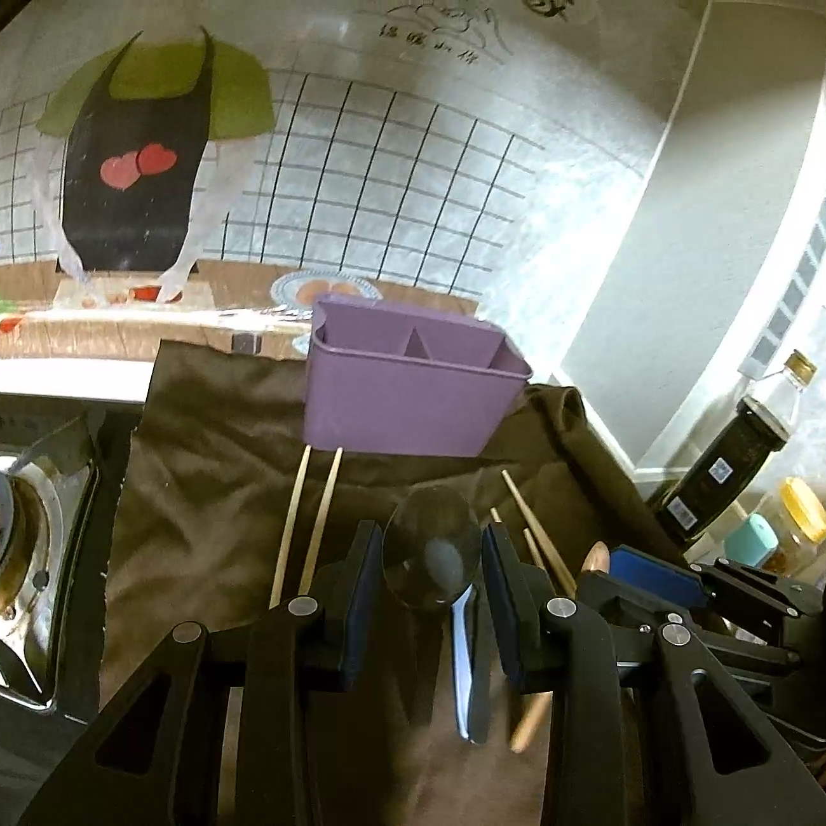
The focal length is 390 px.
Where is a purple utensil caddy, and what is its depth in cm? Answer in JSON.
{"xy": [408, 380], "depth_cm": 29.9}
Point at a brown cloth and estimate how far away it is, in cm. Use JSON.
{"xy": [218, 445], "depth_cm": 27.9}
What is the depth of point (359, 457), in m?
0.336
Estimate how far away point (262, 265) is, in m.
0.335
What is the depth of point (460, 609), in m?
0.247
